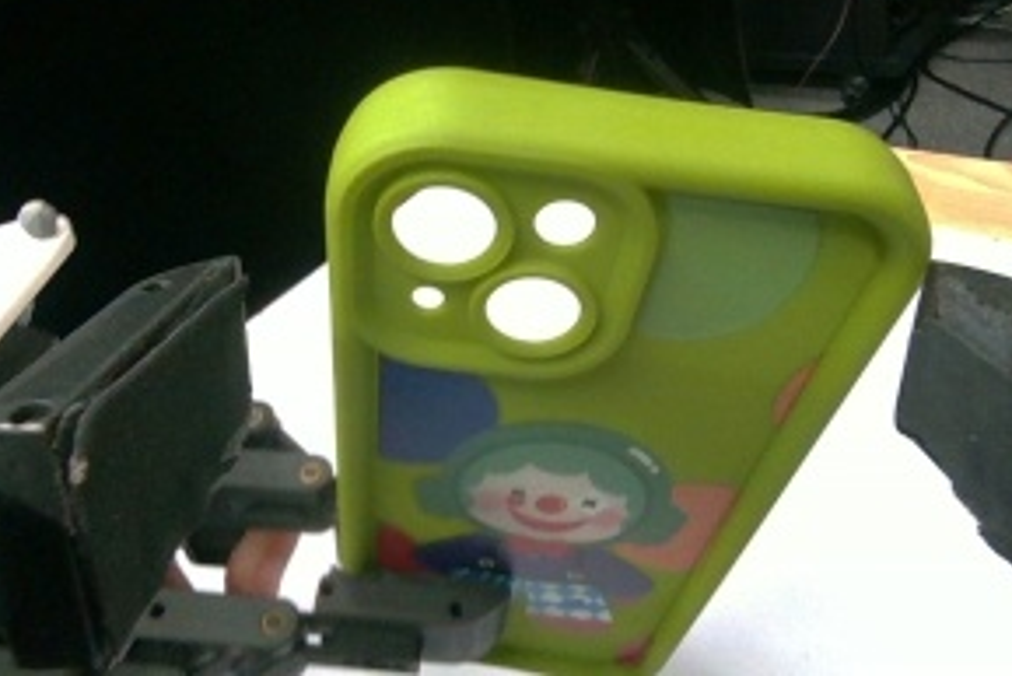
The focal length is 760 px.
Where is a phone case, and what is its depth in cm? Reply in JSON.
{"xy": [628, 264], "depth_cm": 9.7}
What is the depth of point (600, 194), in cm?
9.1
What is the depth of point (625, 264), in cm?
9.7
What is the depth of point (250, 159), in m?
1.138
